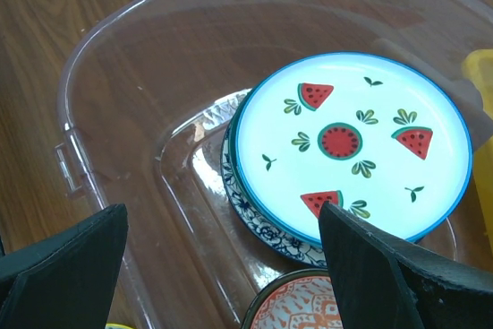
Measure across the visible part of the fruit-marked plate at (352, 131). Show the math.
Physical span ~ 21.1 cm
Opposite edges: (229, 152), (469, 143)
Span in the image = sqrt((469 - 229)**2 + (152 - 143)**2) = 240 px
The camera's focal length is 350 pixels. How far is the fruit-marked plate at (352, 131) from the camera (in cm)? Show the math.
Distance = focal length * physical span / span in the image = 350 * 21.1 / 240 = 30.8 cm
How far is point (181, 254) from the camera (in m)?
0.379
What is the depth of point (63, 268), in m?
0.091
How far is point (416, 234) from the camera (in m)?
0.274
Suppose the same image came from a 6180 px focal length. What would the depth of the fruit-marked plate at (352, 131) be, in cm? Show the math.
Distance = focal length * physical span / span in the image = 6180 * 21.1 / 240 = 543.3 cm
